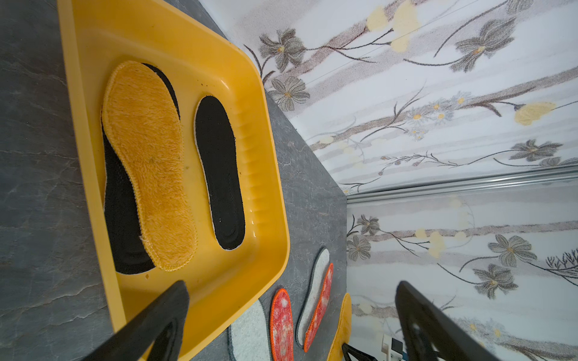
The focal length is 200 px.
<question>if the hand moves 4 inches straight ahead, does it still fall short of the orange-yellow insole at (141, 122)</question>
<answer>Yes</answer>
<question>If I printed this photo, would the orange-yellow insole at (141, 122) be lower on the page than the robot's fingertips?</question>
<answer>No.</answer>
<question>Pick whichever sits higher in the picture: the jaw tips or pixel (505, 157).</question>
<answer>Pixel (505, 157) is higher in the picture.</answer>
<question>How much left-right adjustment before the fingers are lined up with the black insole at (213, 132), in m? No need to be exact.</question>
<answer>0.13 metres left.</answer>
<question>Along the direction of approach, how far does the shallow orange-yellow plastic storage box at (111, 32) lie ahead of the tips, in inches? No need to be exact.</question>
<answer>8 inches from the fingertips.</answer>
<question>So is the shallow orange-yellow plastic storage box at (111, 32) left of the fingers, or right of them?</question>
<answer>The shallow orange-yellow plastic storage box at (111, 32)? left.</answer>
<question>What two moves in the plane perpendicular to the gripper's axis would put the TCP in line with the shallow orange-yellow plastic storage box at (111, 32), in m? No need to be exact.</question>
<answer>It's 0.20 metres left and 0.12 metres up.</answer>
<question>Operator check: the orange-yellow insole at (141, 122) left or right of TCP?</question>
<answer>Left!</answer>
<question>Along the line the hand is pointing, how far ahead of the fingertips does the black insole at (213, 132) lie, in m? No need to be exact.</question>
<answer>It's 0.26 metres.</answer>
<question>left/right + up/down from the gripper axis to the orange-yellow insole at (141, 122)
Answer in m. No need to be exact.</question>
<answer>It's 0.17 metres left and 0.04 metres up.</answer>
